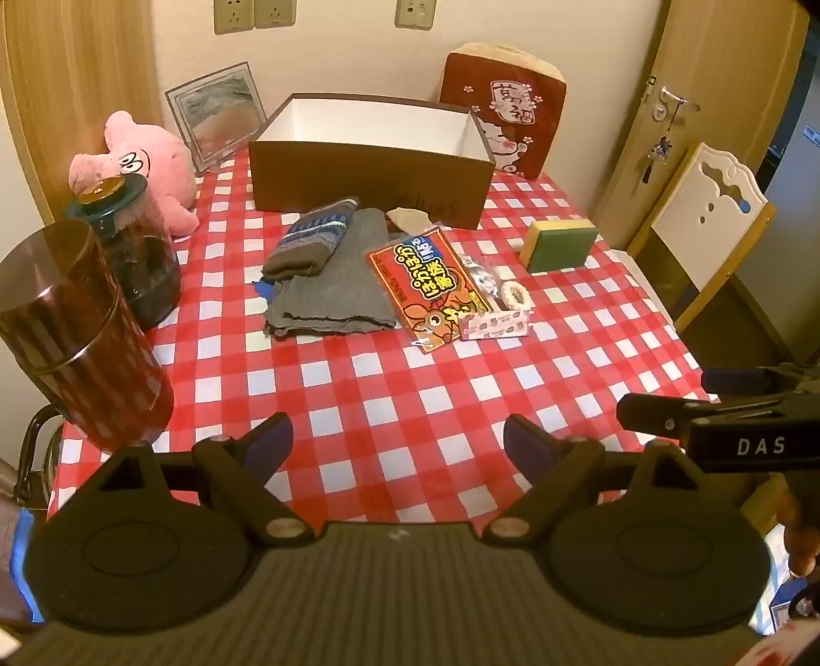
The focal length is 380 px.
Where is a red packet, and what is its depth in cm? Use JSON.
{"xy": [431, 287], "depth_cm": 44.2}
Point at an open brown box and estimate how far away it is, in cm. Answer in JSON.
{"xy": [369, 180], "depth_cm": 50.7}
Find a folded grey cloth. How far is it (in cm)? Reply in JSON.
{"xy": [333, 287], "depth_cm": 41.8}
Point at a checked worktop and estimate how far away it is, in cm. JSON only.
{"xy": [390, 410], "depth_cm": 36.1}
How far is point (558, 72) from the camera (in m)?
0.593
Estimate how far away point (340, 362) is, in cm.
39.1
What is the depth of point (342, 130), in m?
0.675
